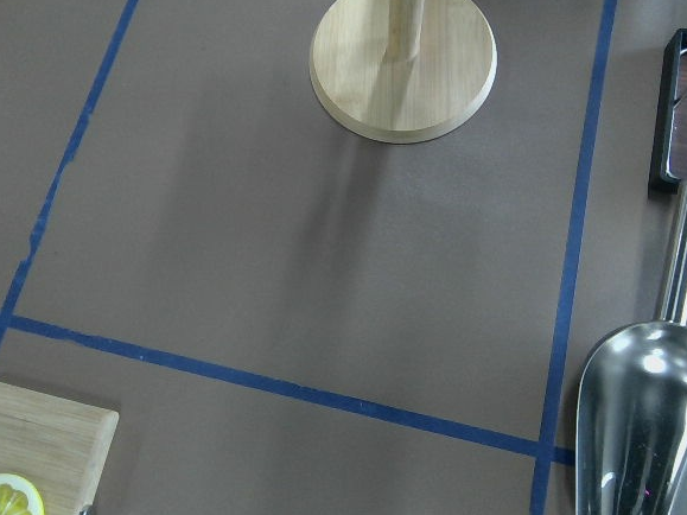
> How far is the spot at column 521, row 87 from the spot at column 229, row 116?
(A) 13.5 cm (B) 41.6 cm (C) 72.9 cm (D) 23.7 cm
(D) 23.7 cm
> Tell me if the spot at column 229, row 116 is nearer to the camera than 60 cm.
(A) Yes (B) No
(A) Yes
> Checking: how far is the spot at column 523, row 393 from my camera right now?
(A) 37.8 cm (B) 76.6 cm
(A) 37.8 cm
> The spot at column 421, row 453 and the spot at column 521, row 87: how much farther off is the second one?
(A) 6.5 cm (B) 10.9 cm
(A) 6.5 cm
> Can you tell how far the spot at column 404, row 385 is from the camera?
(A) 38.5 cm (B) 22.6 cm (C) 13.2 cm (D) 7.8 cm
(A) 38.5 cm
